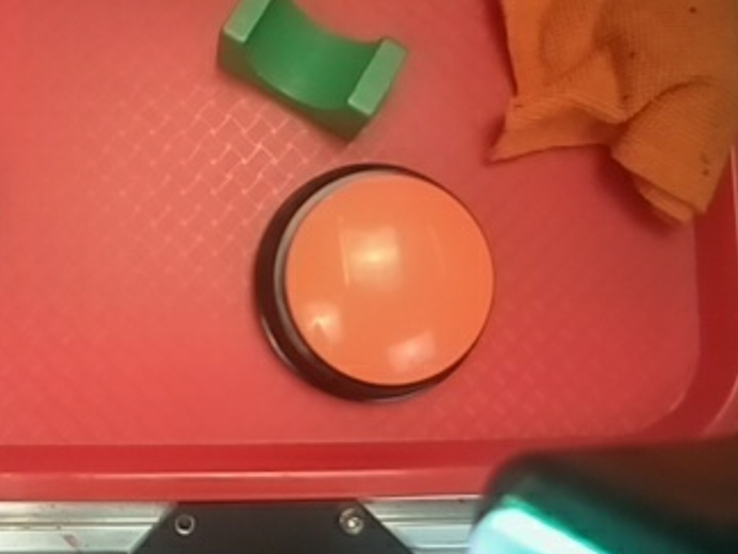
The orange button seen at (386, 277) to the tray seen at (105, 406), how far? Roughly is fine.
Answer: 4 inches.
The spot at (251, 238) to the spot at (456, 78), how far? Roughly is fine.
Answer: 4 inches.
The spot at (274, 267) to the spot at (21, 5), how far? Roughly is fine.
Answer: 6 inches.
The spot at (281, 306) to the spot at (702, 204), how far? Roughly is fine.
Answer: 6 inches.
